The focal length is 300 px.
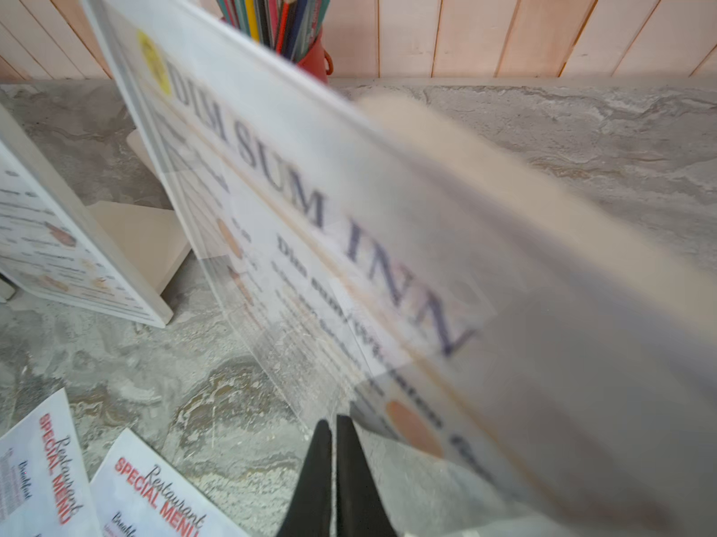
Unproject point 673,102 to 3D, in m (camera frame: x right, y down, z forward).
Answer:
(0.288, -0.143, 0.297)

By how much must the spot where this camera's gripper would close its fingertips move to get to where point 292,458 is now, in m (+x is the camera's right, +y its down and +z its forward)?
(-0.041, 0.076, 0.116)

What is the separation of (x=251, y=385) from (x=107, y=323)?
158 millimetres

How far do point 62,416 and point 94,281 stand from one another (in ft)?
0.39

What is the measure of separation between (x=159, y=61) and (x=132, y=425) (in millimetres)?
264

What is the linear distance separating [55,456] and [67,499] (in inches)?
1.36

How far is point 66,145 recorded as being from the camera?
1.218ft

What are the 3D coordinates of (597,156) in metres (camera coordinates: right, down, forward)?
(0.212, -0.094, 0.284)

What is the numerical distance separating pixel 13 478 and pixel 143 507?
121 millimetres

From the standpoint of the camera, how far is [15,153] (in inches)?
5.33

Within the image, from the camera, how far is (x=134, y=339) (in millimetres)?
257

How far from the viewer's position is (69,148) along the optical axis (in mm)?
369

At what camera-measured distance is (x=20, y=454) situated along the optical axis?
227mm

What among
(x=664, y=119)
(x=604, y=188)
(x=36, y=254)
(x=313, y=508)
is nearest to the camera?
(x=313, y=508)

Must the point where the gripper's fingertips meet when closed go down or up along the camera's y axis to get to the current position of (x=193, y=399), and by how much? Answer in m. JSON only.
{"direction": "down", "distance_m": 0.049}

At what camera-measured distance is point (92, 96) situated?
406mm

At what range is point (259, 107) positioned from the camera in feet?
0.19

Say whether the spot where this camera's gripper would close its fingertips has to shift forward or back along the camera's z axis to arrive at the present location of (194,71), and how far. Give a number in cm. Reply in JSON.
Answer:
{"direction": "back", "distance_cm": 3.0}

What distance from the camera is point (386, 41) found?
343mm

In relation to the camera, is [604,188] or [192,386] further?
[604,188]

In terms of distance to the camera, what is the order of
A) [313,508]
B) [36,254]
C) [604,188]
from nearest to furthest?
[313,508]
[36,254]
[604,188]

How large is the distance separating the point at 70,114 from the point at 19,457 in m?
0.41

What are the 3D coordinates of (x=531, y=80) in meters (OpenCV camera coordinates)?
(0.183, -0.188, 0.332)

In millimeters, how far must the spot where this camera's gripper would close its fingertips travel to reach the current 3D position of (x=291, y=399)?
133

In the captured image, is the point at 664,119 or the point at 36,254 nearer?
the point at 36,254

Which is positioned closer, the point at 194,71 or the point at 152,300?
the point at 194,71

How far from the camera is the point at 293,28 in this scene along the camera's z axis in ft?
0.56
